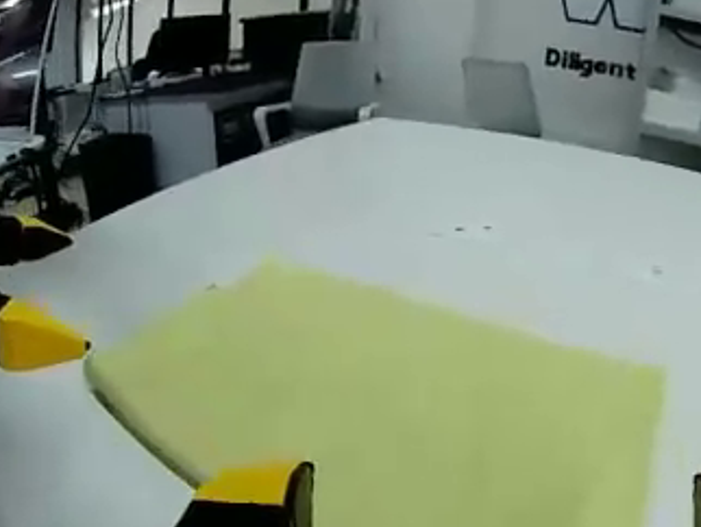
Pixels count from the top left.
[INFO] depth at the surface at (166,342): 340mm
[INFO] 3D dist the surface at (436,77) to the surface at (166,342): 2392mm
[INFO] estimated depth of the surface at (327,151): 861mm
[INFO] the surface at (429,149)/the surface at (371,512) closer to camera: The surface at (371,512)
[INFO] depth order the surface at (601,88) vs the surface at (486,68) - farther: The surface at (601,88)
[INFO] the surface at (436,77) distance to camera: 2385mm
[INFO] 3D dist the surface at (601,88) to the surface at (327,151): 2038mm
